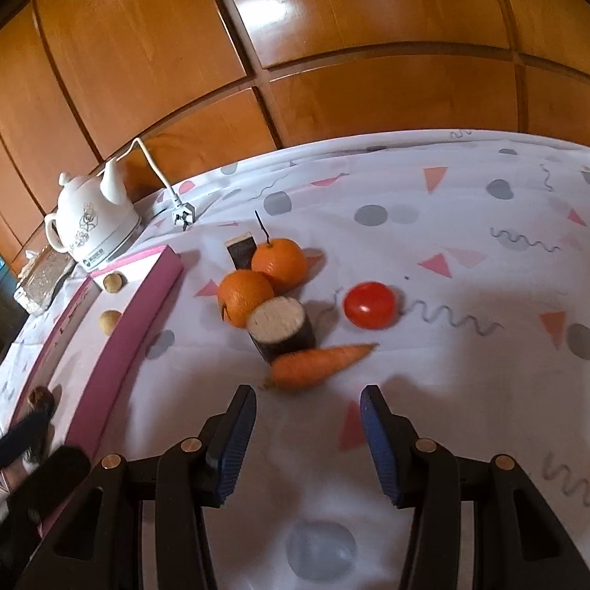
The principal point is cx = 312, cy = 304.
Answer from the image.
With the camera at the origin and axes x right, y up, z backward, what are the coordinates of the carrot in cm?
(-0.2, -2.6, -13.7)
